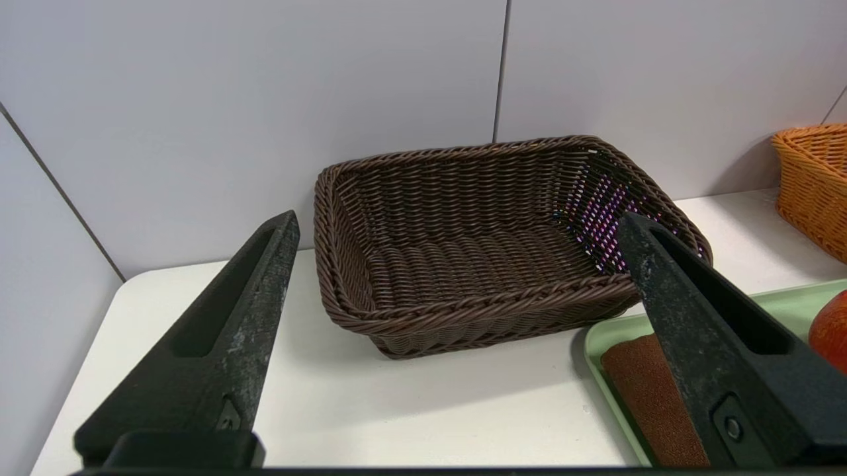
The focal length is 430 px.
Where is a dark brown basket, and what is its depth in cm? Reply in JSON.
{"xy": [468, 255], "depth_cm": 45.0}
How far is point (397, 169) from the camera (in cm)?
41.9
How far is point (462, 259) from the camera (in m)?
0.446
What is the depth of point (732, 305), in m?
0.084
